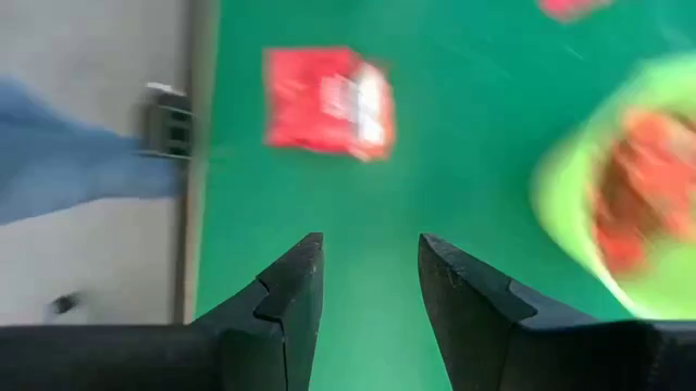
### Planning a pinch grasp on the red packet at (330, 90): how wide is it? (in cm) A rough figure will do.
11 centimeters

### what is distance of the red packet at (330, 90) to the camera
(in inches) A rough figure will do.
12 inches

